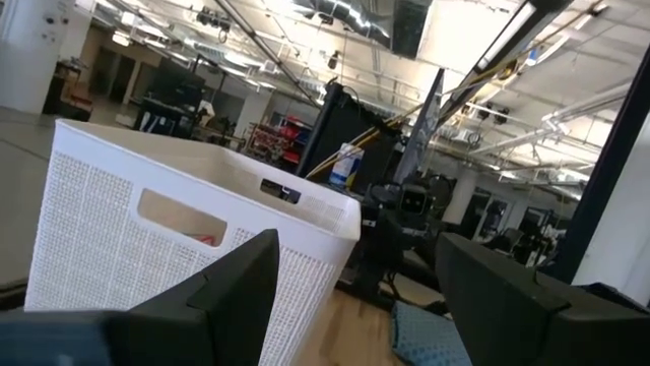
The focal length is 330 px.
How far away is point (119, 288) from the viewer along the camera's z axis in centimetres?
29.2

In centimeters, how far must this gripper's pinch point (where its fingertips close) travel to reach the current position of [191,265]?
21.2

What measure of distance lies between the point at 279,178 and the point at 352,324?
284 millimetres

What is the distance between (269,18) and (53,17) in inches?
101.26

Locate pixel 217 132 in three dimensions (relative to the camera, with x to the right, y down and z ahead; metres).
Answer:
(-1.523, -0.741, 4.549)

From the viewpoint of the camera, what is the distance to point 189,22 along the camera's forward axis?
4716 millimetres

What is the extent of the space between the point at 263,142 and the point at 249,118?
0.532m

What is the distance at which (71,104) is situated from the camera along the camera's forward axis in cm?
413.4

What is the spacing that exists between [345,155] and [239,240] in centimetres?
123.5

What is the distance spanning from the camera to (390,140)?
1517 millimetres

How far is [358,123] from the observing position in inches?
54.95

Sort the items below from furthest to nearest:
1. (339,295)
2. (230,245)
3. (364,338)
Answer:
(339,295), (364,338), (230,245)

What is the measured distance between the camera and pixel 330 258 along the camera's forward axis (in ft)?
0.877

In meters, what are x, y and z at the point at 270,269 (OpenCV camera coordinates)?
(-0.016, 0.024, 0.095)

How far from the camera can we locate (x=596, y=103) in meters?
3.446

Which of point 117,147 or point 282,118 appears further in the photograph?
point 282,118

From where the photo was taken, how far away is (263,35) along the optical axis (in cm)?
488.1

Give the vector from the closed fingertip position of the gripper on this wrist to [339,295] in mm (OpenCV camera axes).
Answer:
(9, 160, 431)

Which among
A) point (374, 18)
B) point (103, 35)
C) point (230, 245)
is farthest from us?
point (103, 35)

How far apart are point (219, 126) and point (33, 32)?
7.086 feet

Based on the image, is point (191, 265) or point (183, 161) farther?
point (183, 161)

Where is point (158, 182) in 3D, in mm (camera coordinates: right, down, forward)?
(-142, -3, 275)

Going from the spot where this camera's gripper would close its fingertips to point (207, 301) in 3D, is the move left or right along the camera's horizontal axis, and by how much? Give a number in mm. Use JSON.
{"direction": "left", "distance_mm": 33}

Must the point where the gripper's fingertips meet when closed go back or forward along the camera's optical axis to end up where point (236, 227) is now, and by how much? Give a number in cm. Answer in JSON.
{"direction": "forward", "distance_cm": 16.1}

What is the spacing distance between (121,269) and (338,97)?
3.532 feet

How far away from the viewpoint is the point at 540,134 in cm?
433.0

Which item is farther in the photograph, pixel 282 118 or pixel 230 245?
pixel 282 118
